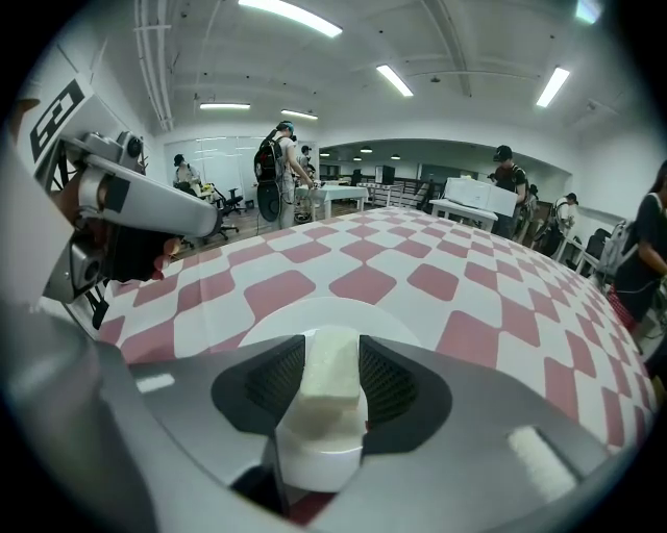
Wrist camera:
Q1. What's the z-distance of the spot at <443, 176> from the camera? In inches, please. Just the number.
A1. 169.5

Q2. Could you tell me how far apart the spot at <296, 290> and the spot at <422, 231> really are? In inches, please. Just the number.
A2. 15.3

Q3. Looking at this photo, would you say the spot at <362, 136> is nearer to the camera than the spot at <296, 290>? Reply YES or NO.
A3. NO

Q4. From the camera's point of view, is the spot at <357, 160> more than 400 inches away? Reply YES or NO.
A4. NO

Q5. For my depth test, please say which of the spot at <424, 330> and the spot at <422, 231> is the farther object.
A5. spot at <422, 231>

